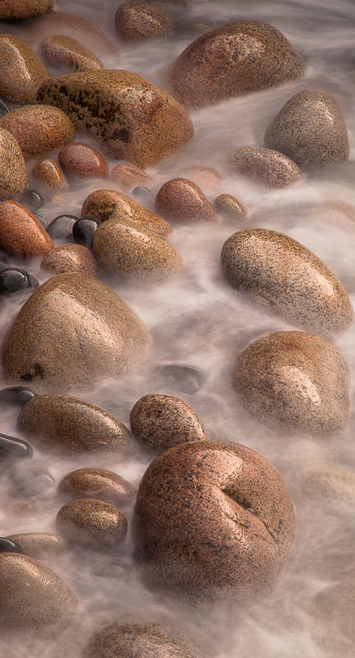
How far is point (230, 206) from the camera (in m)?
5.078
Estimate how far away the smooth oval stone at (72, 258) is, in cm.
410.2
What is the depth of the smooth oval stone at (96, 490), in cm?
286.9
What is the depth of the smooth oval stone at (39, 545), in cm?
260.9
